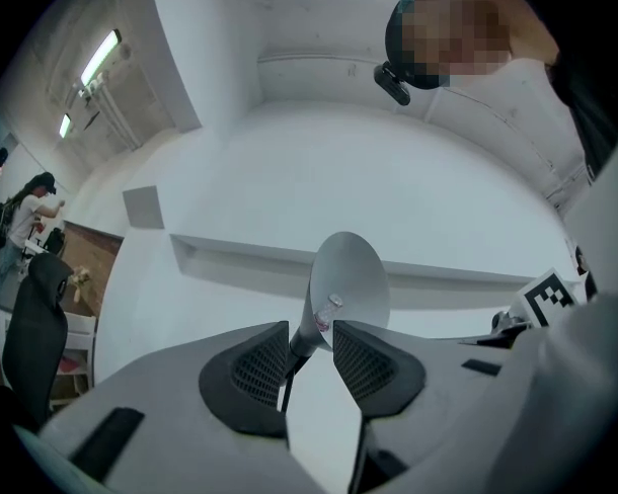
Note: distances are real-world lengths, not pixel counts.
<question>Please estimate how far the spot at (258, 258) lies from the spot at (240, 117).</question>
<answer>1220mm</answer>
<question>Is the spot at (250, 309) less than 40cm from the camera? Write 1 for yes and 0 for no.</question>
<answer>0</answer>
